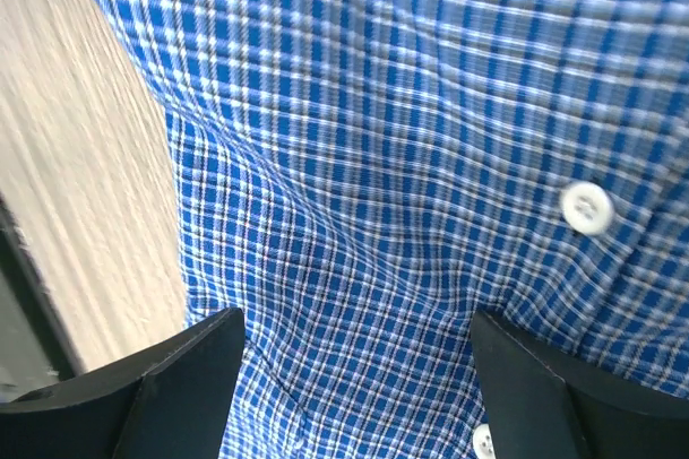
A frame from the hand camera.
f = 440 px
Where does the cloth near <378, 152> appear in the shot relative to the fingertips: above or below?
above
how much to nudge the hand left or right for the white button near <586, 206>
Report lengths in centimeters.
right: 5.4 cm
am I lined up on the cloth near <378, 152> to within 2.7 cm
nope
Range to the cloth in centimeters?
11.9 cm
